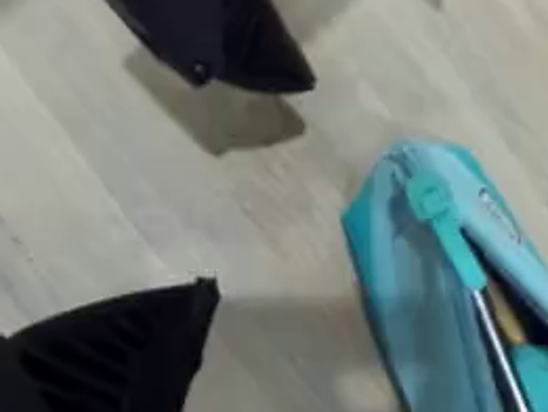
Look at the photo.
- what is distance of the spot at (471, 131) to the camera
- 40.4 centimeters
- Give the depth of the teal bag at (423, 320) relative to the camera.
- 34.2 centimeters
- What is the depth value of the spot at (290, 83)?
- 28.8 centimeters
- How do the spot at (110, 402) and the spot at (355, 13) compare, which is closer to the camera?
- the spot at (110, 402)
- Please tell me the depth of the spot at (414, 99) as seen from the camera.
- 40.3 centimeters
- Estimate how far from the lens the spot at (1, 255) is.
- 37.5 centimeters
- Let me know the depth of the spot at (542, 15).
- 41.6 centimeters
